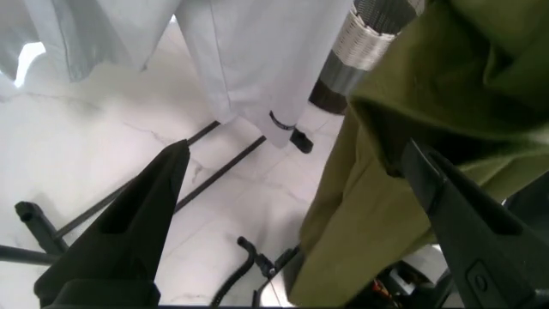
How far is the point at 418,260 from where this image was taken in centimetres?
58.6

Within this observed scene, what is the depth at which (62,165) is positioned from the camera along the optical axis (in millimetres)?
794

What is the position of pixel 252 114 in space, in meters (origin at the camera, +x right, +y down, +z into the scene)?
(-0.047, -0.097, 0.676)

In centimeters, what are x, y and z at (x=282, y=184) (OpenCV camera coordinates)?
(3.3, 9.2, 88.3)

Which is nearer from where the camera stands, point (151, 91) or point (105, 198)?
point (105, 198)

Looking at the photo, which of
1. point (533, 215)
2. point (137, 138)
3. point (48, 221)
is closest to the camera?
point (533, 215)

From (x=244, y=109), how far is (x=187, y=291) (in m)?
0.483

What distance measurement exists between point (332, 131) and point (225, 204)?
45.9 centimetres

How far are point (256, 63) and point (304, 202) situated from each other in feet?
1.645

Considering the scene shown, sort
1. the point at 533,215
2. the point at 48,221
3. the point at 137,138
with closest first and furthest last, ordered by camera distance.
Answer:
the point at 533,215, the point at 48,221, the point at 137,138

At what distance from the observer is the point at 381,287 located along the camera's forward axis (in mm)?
567

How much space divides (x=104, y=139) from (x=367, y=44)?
2.572 ft

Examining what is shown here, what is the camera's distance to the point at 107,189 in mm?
784

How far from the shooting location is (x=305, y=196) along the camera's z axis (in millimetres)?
879

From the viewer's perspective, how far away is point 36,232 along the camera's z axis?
68.3cm

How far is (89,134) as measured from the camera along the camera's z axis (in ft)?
2.778

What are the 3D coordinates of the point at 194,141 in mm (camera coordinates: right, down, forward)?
(-245, -43, 884)

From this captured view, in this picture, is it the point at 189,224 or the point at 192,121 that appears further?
the point at 192,121

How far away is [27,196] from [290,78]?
30.36 inches

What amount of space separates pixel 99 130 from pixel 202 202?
0.395m

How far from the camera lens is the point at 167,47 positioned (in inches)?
41.32

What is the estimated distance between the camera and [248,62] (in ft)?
1.642

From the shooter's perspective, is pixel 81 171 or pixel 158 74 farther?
pixel 158 74
